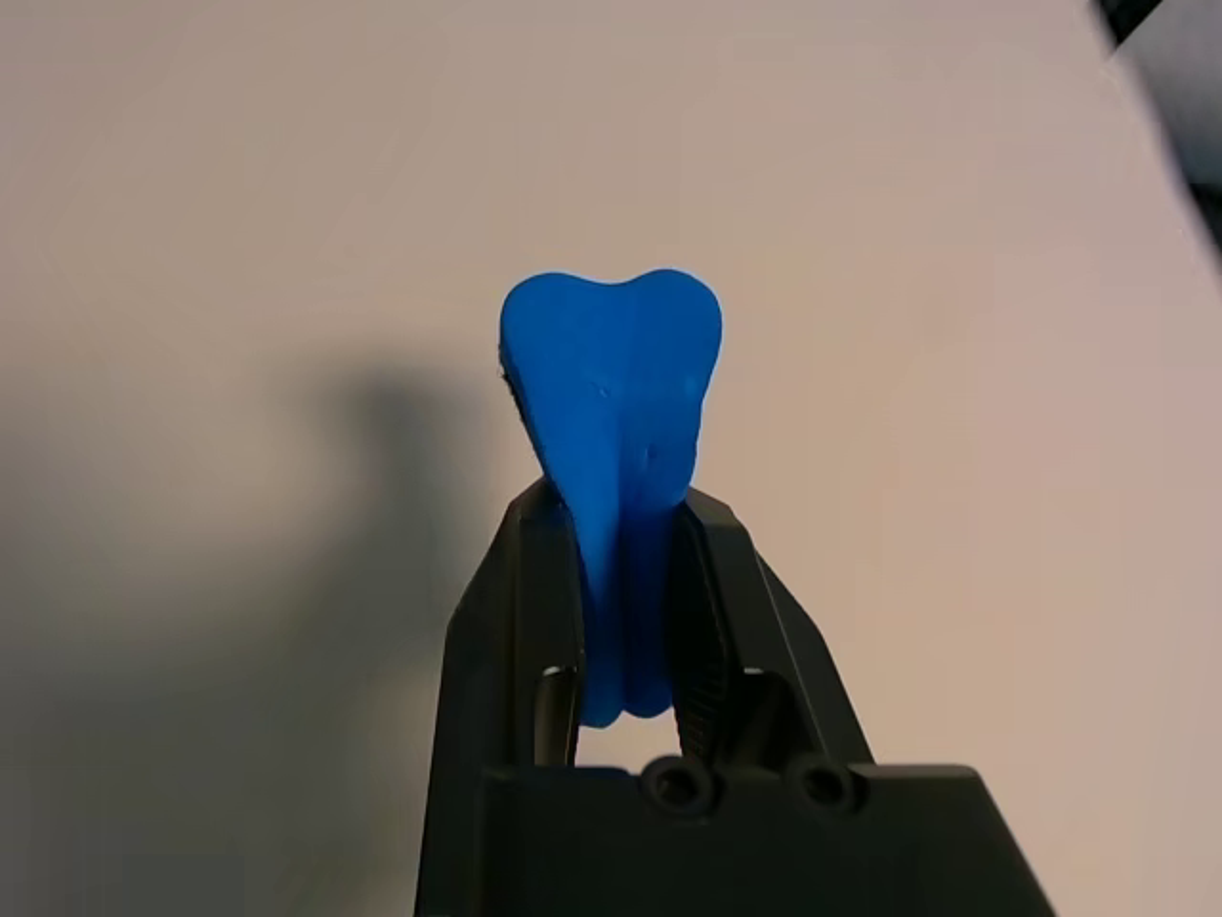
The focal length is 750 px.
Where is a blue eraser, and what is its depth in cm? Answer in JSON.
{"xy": [608, 363], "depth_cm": 12.2}
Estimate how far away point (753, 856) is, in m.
0.062
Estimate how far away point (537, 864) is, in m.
0.061
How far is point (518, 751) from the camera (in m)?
0.080
